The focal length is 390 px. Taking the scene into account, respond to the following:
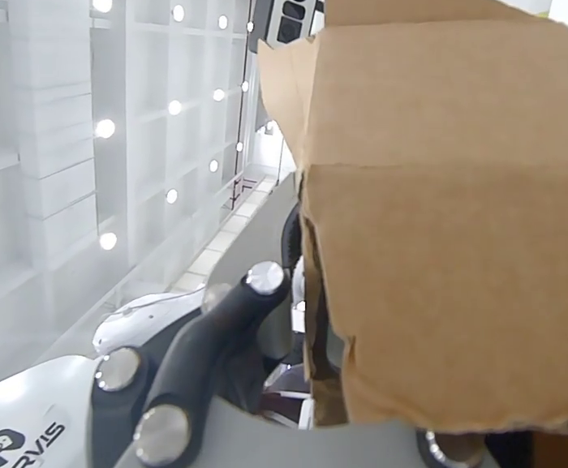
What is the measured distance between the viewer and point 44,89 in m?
4.327

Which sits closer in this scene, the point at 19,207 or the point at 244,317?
the point at 244,317

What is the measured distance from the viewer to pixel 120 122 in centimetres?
532.0

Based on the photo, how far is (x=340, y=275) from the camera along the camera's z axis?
6.2 centimetres

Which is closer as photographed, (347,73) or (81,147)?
(347,73)

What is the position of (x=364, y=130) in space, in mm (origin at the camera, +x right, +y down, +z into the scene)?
(15, -21, 75)

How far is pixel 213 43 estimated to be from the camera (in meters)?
6.760

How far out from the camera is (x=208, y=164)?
7.341 metres

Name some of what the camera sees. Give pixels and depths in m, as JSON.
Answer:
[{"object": "carton", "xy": [531, 260], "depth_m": 0.058}]

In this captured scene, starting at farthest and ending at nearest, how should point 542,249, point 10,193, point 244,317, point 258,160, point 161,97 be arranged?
point 258,160
point 161,97
point 10,193
point 244,317
point 542,249

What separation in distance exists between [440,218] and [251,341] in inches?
1.79

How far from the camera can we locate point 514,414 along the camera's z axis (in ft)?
0.184

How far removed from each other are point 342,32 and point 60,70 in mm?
5416

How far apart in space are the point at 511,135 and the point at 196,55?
7.287 meters

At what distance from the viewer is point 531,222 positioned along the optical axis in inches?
2.34

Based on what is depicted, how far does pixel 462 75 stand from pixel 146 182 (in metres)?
6.452

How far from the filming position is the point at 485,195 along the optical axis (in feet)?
0.203

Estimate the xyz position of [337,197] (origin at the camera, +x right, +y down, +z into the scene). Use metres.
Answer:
(0.008, -0.006, 0.065)
